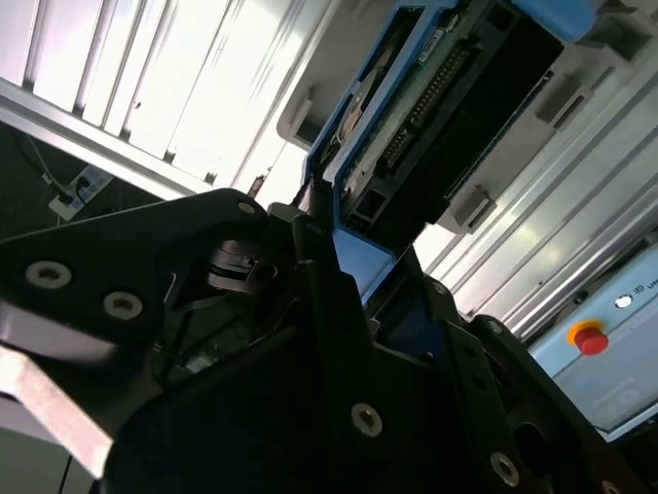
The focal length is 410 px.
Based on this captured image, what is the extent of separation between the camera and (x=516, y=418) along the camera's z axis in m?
0.099

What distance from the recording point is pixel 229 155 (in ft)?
1.196

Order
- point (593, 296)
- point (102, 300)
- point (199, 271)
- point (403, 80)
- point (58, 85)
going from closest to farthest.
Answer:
point (102, 300)
point (199, 271)
point (403, 80)
point (58, 85)
point (593, 296)

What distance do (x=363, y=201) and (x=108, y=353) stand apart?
0.084 metres

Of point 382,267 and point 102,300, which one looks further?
point 382,267

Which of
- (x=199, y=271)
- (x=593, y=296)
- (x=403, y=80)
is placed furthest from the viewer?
(x=593, y=296)

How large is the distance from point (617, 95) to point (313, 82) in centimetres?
25.7

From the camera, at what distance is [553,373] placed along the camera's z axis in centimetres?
45.9

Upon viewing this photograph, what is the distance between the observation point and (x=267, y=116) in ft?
1.136

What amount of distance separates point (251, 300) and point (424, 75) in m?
0.081

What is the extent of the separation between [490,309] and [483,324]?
369 mm

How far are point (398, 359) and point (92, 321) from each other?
6.1 centimetres

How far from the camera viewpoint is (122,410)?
6.3cm

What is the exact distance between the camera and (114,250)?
0.078 metres

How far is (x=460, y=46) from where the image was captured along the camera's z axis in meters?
0.107

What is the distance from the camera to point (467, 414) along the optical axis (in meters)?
0.079

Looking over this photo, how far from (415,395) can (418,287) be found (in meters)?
0.045

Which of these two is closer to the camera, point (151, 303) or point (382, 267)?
point (151, 303)

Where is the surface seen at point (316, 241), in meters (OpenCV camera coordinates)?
(-0.003, -0.001, 0.113)

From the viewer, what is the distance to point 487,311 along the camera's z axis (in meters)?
0.463

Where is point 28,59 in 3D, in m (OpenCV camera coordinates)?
(-0.237, -0.146, 0.319)

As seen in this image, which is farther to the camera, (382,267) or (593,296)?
(593,296)

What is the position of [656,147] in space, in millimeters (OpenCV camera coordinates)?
(299, -87, 366)
